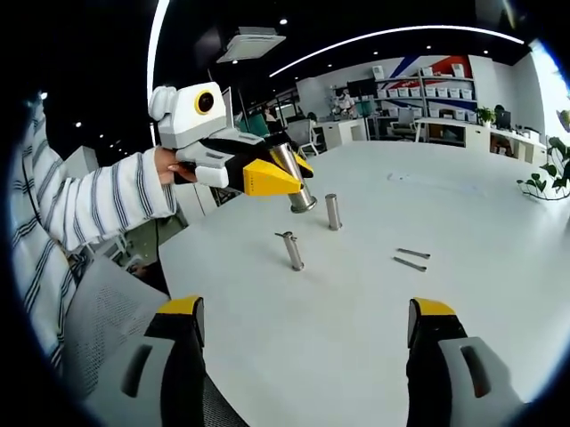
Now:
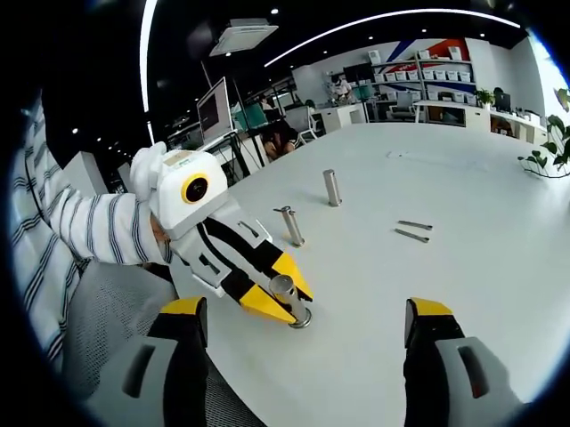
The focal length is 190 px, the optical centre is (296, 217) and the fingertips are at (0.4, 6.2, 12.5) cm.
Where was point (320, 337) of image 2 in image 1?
[318, 351]
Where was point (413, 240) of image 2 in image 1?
[411, 269]
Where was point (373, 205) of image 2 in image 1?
[373, 230]
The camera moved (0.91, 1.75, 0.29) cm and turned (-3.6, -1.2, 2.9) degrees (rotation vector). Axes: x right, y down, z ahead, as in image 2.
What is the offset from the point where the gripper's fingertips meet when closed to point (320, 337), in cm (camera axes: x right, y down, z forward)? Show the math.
In image 1: (318, 351)
Lens distortion: too large to triangulate
Depth ≈ 15.5 cm
Right of the camera ≈ 2.2 cm
Down from the camera ≈ 11.6 cm
From the fingertips = (right, down, depth) − fingertips = (2.2, 11.6, 15.5) − (0.4, 6.2, 12.5) = (1.8, 5.4, 3.0) cm
Between the fingers? no
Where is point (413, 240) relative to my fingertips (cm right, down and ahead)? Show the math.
In image 1: (411, 269)
Lens distortion: too large to triangulate
Depth ≈ 21.4 cm
Right of the camera ≈ 15.3 cm
Down from the camera ≈ 3.1 cm
From the fingertips = (right, down, depth) − fingertips = (15.3, 3.1, 21.4) − (0.4, 6.2, 12.5) = (14.9, -3.1, 8.9) cm
Between the fingers? no
